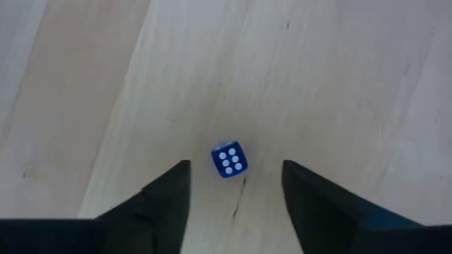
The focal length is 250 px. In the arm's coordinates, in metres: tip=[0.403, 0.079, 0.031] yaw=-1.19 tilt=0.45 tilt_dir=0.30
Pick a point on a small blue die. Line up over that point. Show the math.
Small blue die: pixel (227, 153)
Spot straight below the gripper: (231, 170)
Gap right in the image ≈ -0.002 m
Gap up in the image ≈ 0.007 m
Image right, in the arm's axes = (cos(yaw), sin(yaw)) = (cos(-1.19), sin(-1.19)) = (0.372, -0.928)
Image up, in the arm's axes = (-sin(yaw), cos(yaw)) = (0.928, 0.372)
Move = gap right * image right + gap up * image up = -0.002 * (0.372, -0.928) + 0.007 * (0.928, 0.372) = (0.006, 0.004) m
Target = tip + move = (0.403, 0.079) + (0.006, 0.004) = (0.409, 0.083) m
Distance to move = sqrt(0.006^2 + 0.004^2) = 0.007 m
Lined up before the move (within 0.02 m)? 0.007 < 0.02, so yes
